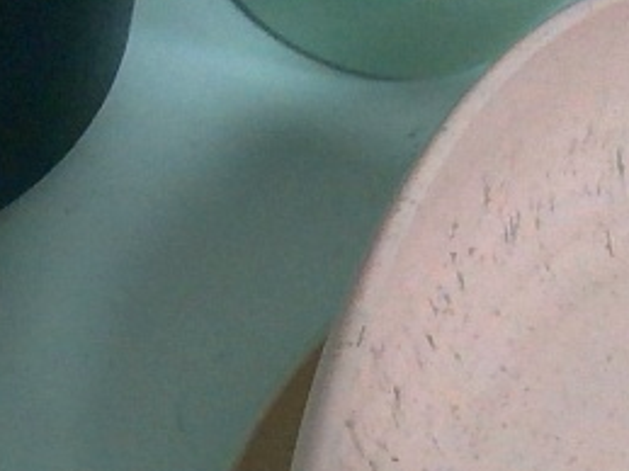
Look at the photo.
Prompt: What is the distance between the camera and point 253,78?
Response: 25.3 cm.

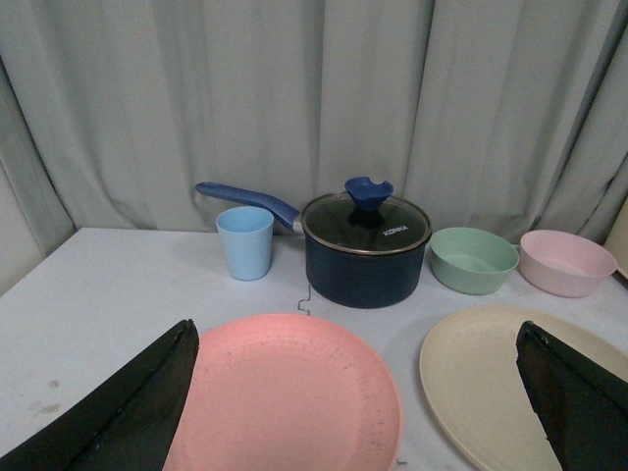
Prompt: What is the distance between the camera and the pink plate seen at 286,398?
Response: 38.1 cm.

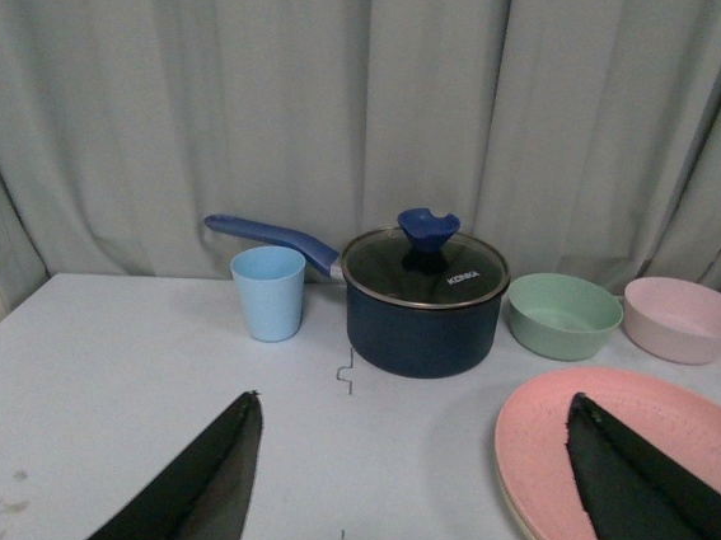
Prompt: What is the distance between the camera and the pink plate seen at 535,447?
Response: 40.8 cm.

